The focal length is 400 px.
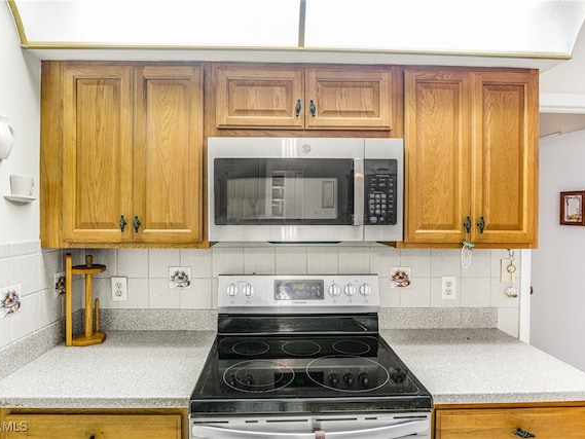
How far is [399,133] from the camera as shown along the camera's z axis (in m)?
1.65

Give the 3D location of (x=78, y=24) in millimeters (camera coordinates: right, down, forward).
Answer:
(-792, -724, 1460)

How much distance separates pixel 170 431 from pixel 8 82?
4.34 feet

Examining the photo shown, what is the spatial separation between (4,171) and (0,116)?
193mm

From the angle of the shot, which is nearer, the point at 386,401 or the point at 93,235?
the point at 386,401

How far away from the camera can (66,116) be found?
1.59m

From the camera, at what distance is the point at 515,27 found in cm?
154

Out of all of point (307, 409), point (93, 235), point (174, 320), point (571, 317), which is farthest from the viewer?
point (571, 317)

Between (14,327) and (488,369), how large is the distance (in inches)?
68.4

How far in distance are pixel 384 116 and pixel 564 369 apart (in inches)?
46.2

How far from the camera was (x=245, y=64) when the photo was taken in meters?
1.62

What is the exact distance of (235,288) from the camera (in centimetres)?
184

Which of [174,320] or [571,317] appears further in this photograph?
[571,317]

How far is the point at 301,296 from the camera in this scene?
185 cm

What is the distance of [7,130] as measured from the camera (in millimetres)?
1322

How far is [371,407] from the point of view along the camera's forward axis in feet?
4.06

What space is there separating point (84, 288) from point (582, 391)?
2.05 metres

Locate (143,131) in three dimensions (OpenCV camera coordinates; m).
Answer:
(-0.60, -0.36, 1.60)

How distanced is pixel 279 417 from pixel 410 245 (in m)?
0.86

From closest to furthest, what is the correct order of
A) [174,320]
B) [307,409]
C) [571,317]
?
[307,409] → [174,320] → [571,317]

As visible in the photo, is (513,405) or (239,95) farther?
(239,95)

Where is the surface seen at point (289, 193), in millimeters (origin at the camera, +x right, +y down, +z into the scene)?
(-12, -102, 1581)

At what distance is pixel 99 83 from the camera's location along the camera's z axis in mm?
1599
